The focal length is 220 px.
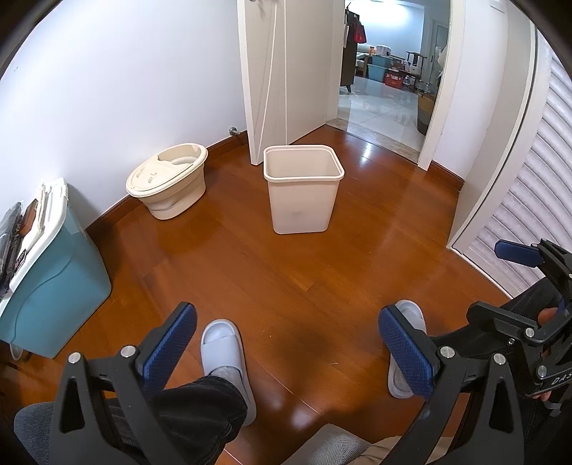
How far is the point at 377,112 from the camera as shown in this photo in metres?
1.88

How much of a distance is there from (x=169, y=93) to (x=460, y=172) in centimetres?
163.9

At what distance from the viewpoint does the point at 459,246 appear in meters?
0.72

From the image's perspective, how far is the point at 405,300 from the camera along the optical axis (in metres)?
0.61

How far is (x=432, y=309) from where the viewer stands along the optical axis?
1.981 ft

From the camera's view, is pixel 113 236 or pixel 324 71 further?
pixel 324 71

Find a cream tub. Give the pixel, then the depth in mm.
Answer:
(167, 186), 711 mm

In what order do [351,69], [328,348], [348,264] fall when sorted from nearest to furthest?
[328,348]
[348,264]
[351,69]

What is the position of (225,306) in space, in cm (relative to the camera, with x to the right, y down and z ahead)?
(-18.5, 19.3, 63.3)

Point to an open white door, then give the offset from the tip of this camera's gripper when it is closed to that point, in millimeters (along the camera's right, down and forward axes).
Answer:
(282, 72), offset (-21, -879, 721)

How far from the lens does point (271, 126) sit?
1.02m

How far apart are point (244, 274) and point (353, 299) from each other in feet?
1.17

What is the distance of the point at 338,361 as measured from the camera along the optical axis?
52.8cm

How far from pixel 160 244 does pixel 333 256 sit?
67.1cm

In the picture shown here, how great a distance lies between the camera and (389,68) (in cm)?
335.7

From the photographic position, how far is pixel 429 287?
0.66 m

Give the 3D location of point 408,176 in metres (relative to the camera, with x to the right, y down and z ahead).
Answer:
(0.701, -0.383, 1.085)

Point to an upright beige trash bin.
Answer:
(303, 189)

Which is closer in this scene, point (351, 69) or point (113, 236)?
point (113, 236)

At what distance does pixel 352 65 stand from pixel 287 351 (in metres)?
3.23
